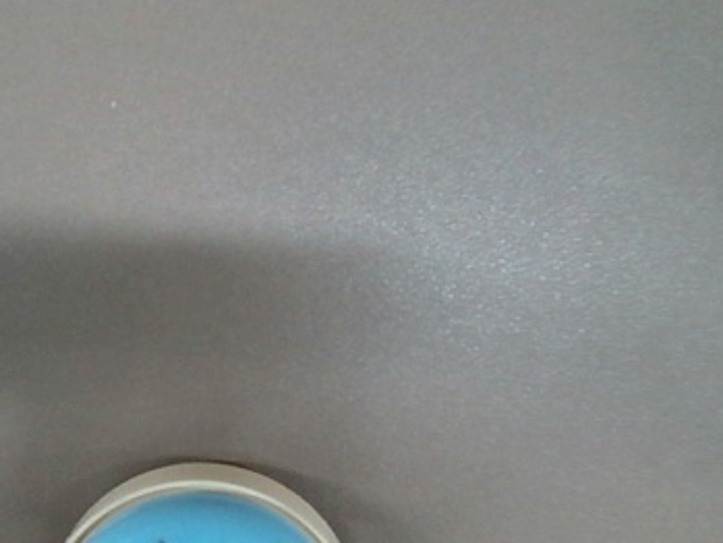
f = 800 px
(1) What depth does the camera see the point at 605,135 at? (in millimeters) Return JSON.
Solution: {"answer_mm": 171}
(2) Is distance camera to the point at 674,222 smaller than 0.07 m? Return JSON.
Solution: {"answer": false}
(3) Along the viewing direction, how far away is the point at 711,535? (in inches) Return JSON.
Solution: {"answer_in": 6.8}
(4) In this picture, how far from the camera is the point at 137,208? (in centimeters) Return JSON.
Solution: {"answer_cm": 15.9}
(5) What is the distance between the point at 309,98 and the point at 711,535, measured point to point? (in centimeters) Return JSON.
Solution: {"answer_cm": 12.3}
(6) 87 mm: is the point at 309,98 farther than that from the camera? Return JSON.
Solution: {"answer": true}
